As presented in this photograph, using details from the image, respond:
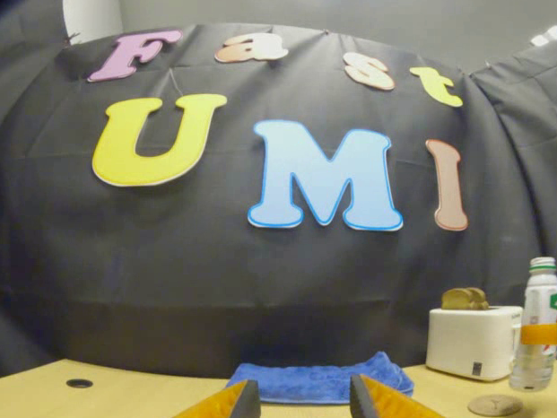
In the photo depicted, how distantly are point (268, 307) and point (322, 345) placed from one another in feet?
0.536

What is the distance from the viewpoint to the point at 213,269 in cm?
60.5

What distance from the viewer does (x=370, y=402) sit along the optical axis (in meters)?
0.092

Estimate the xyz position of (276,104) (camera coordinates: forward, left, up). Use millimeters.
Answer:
(807, 10, 358)

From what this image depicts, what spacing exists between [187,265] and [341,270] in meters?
0.348

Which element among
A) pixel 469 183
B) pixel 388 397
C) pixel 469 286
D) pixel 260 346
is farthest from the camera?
pixel 469 183

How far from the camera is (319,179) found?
706 millimetres

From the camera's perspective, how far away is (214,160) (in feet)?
2.319

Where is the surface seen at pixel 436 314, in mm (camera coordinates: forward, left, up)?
(575, -386, -278)

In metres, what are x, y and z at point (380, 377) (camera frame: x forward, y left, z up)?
(0.443, -0.200, -0.368)

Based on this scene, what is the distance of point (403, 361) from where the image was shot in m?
0.568

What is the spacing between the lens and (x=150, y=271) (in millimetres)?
590

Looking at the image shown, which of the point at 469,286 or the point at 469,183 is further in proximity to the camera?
the point at 469,183

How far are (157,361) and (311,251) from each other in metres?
0.474

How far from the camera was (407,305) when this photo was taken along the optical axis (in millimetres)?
618

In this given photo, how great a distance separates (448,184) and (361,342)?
58.8 cm

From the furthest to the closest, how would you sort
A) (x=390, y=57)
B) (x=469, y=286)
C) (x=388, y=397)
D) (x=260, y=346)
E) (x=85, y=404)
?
(x=390, y=57) > (x=469, y=286) > (x=260, y=346) > (x=85, y=404) > (x=388, y=397)

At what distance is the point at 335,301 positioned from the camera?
0.601m

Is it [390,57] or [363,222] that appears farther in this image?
[390,57]

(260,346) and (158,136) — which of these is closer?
(260,346)

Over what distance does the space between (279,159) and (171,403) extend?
26.09 inches

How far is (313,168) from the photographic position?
0.718 m

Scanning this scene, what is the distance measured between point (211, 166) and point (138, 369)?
0.594 m
